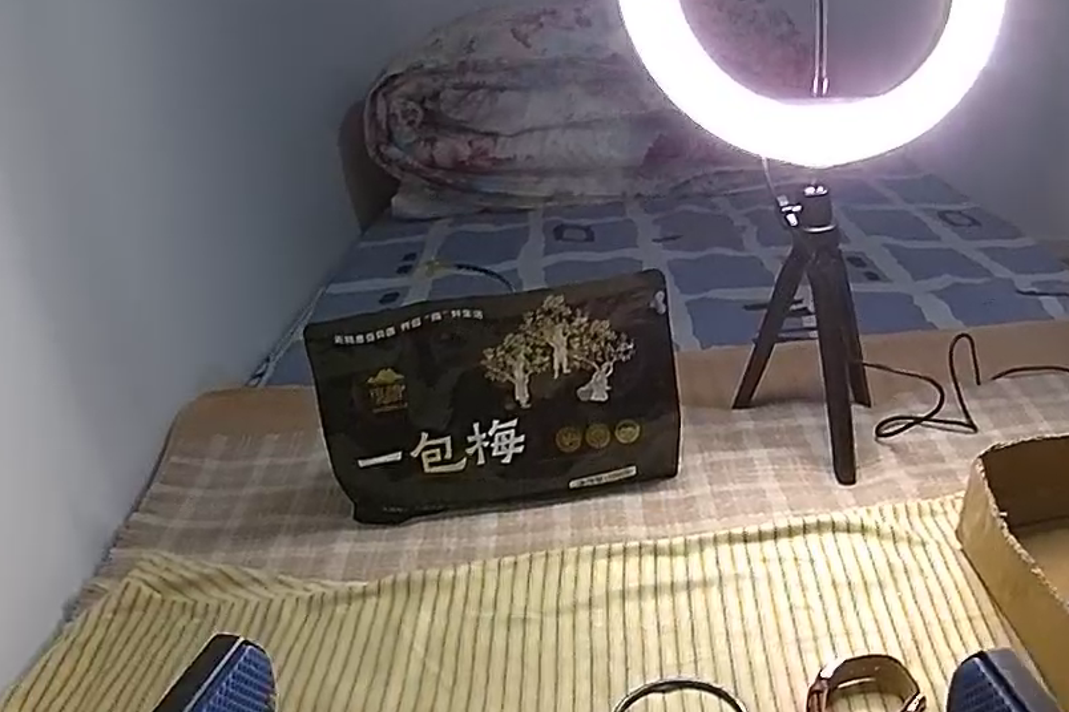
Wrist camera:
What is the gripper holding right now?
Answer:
The gripper isn't holding anything.
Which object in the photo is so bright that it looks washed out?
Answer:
The ring light
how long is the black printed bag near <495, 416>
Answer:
9.5 in.
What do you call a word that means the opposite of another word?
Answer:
An antonym
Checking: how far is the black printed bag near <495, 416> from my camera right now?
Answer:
21.2 in.
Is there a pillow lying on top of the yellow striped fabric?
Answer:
No
